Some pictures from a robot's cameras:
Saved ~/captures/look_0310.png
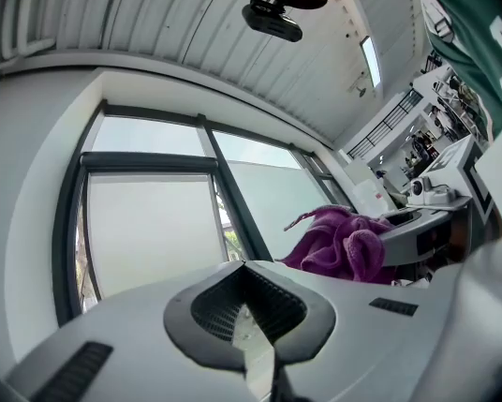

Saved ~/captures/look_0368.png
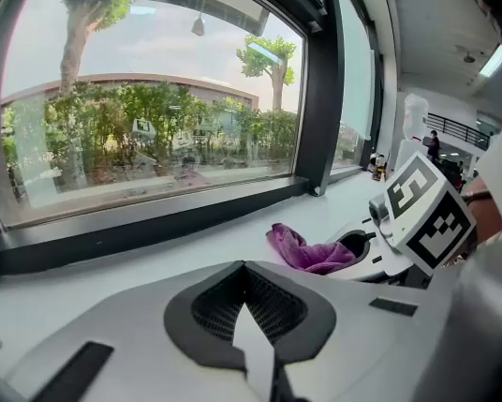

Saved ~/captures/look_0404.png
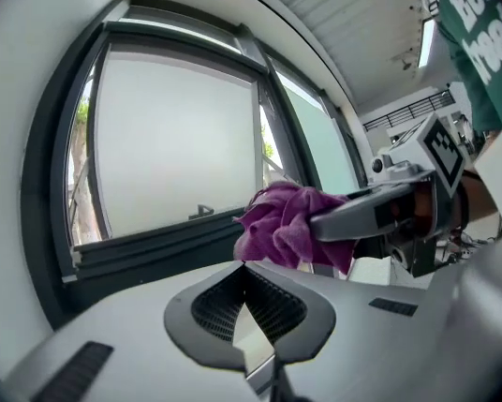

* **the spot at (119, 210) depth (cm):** 37.3
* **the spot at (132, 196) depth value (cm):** 40.1
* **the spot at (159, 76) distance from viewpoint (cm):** 38.3
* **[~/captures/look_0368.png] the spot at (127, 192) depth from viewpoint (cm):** 22.2
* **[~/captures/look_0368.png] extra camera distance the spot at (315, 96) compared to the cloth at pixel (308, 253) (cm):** 21.7
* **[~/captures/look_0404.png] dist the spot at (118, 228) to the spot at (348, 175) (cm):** 214.8
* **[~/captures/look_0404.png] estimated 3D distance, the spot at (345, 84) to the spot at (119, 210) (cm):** 324.7
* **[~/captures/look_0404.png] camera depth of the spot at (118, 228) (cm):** 37.0
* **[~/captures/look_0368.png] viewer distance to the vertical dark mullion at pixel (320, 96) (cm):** 38.0
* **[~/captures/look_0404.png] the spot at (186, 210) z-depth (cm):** 54.6
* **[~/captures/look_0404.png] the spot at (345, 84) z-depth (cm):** 176.2
